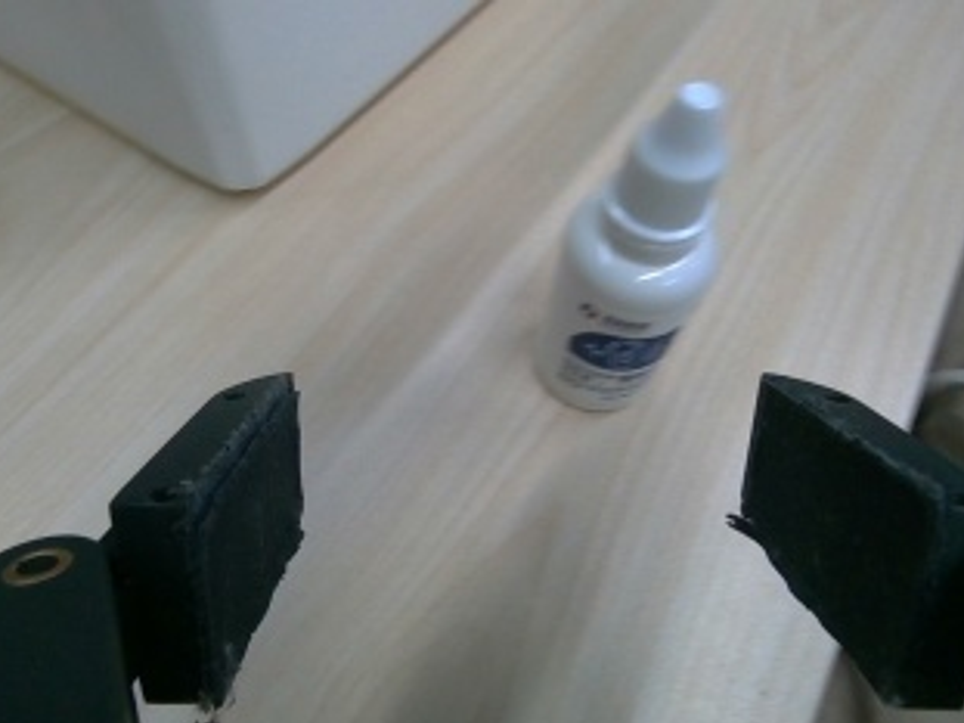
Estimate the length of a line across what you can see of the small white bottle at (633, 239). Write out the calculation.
Physical size ≈ 2.8 cm
Endpoints: (583, 207), (706, 286)
Apparent size = √((706 - 583)² + (286 - 207)²) = 146 px
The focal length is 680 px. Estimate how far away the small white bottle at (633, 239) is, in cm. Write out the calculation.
Depth = focal length × physical size / apparent size = 680 × 2.8 / 146 = 13.0 cm
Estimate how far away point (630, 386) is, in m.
0.158
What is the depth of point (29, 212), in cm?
19.3
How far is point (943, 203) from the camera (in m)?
0.215
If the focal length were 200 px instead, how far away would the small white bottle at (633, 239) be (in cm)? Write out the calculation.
Depth = focal length × physical size / apparent size = 200 × 2.8 / 146 = 3.8 cm
